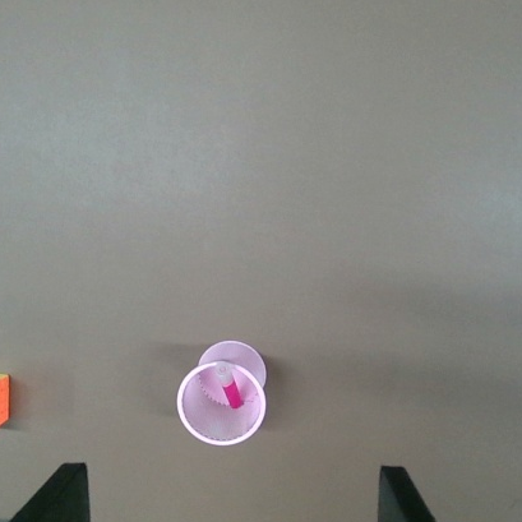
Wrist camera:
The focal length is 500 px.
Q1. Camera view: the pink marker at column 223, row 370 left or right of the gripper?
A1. Left.

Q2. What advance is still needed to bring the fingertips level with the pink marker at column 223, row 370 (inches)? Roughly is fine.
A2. 12 inches.

